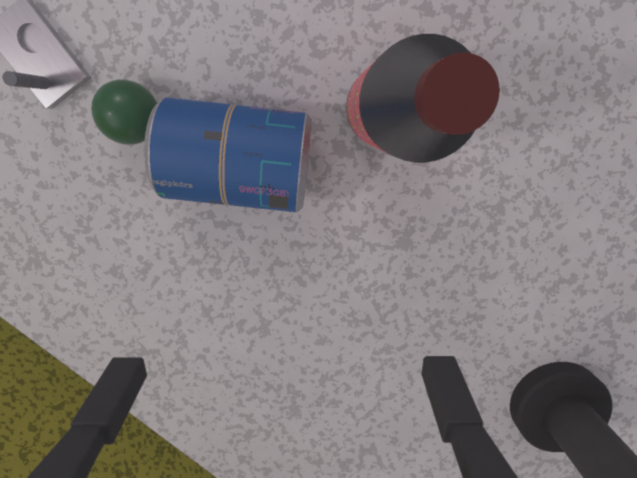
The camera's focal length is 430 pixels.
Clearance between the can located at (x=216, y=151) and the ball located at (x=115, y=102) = 0.7 centimeters
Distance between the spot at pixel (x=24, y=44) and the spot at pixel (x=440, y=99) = 33.5 centimeters
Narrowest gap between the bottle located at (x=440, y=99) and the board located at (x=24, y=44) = 20.3 centimeters
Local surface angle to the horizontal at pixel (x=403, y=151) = 64°
